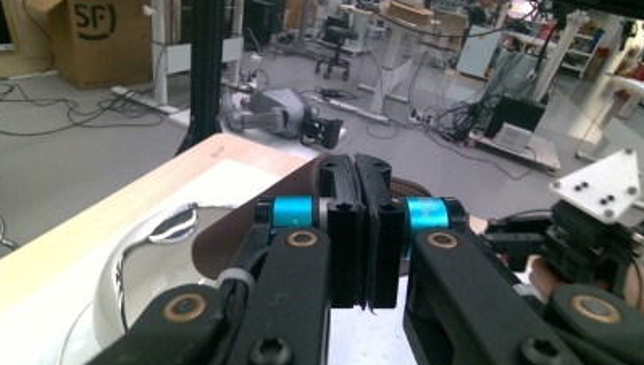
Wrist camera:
1. Tell me the distance between the camera and the bowl at <133, 267>.
About 8.4 inches
2. Give me the depth of pixel <581, 130>.
About 138.9 inches
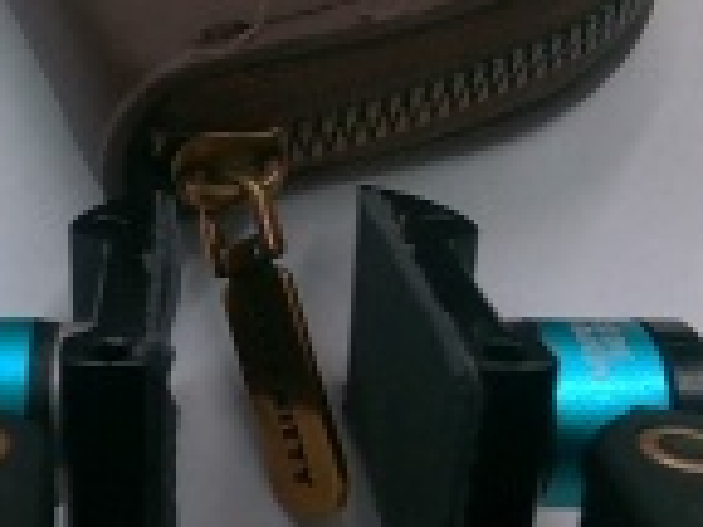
3. Tell me the distance between the camera and pixel <368, 65>.
About 4.2 inches
4. Give me the depth of pixel <651, 500>.
About 2.7 inches
